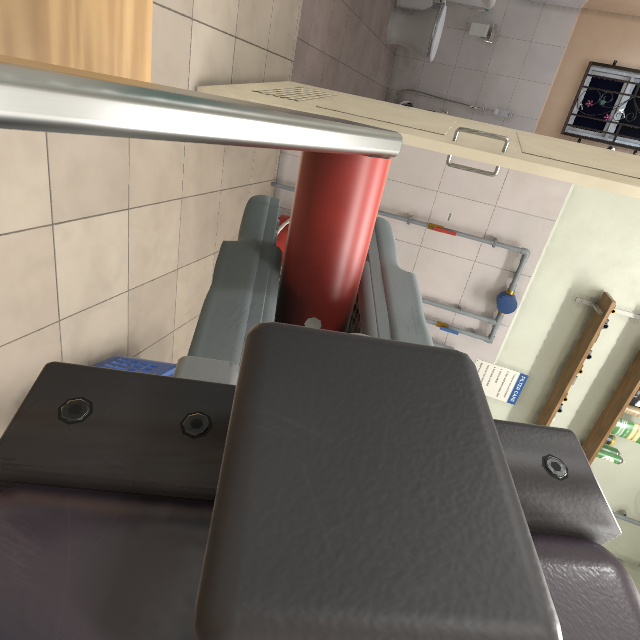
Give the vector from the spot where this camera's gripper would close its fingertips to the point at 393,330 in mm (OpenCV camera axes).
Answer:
(20, 31, -49)

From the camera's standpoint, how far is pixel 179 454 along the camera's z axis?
6.4 cm

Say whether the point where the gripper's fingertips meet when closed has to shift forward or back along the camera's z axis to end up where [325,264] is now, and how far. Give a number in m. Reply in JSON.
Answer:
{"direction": "back", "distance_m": 0.047}

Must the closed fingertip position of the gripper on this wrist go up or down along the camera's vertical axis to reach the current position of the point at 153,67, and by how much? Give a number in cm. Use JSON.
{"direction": "up", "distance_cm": 76.0}

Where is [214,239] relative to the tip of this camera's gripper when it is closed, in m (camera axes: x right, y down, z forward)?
(-0.497, -0.353, 1.920)

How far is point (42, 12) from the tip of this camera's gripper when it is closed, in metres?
0.176

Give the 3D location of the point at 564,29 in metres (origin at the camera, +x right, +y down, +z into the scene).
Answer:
(2.165, -2.572, 3.886)

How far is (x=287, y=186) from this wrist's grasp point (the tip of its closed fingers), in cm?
243.0

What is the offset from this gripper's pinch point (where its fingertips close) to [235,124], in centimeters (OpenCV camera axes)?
(-1.0, 0.0, -9.2)

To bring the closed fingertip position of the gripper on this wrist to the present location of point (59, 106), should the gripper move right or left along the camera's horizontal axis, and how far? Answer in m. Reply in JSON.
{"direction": "left", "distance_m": 0.025}

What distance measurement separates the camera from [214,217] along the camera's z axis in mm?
2012

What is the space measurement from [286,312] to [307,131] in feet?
0.170

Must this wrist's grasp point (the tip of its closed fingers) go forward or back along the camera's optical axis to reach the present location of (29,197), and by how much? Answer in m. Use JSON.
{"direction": "forward", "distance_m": 0.954}

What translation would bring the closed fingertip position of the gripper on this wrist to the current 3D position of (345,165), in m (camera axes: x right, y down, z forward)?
(0.008, -0.007, -0.057)

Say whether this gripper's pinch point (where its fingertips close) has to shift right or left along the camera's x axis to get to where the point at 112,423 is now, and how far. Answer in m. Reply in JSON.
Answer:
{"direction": "left", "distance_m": 0.029}

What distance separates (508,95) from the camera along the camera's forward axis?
13.753ft

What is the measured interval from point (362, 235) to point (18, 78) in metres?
0.078

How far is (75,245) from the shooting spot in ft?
4.256

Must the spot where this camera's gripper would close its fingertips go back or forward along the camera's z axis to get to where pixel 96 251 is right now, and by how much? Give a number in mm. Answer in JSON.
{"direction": "forward", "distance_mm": 1229}
